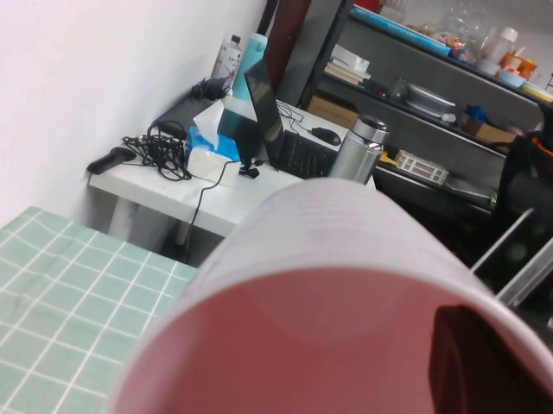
- nearest to cam (the surface at [7, 302]|the surface at [35, 178]): The surface at [7, 302]
- the surface at [75, 176] depth: 87.3 centimetres
- distance camera to the surface at [448, 368]: 10.3 centimetres
- distance between the surface at [388, 90] and the surface at [40, 184]: 211.0 centimetres
